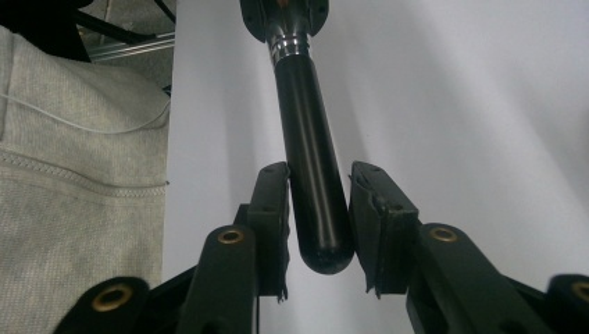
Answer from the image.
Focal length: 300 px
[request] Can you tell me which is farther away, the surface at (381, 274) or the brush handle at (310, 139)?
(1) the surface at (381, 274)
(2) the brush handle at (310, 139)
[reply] 2
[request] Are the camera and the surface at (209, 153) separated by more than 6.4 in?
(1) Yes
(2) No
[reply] 1
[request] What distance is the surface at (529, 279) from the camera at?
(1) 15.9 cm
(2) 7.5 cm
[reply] 1
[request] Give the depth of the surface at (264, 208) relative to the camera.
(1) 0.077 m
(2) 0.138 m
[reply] 1
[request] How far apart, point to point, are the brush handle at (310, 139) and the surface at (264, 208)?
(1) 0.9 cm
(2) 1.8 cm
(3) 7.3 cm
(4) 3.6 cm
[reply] 4
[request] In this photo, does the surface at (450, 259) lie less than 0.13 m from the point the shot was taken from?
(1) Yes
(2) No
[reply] 1
